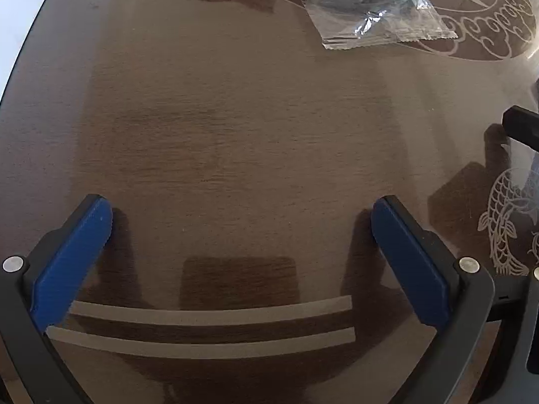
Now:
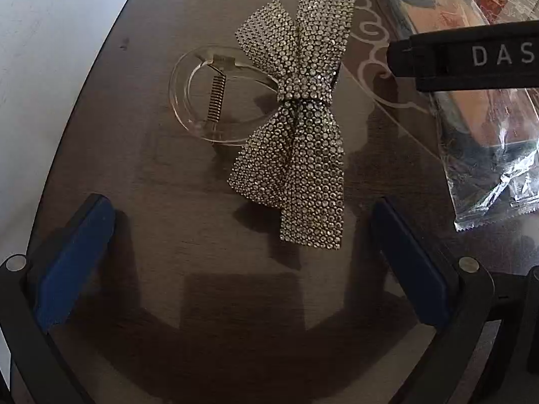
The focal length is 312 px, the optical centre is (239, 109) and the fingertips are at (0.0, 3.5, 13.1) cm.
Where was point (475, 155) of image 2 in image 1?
[335, 0]
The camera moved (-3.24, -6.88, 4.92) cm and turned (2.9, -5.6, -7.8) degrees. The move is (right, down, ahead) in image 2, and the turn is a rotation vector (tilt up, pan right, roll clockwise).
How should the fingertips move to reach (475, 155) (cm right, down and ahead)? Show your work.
Match in image 1: (335, 0)
Lens distortion: too large to triangulate
Depth ~ 11.7 cm
Right of the camera ~ 11.4 cm
Down from the camera ~ 2.2 cm
Offset = (right, down, depth) - fingertips = (11.4, 2.2, 11.7) - (0.0, 3.5, 13.1) = (11.4, -1.3, -1.4) cm
Would closing now pinch that exact spot? no
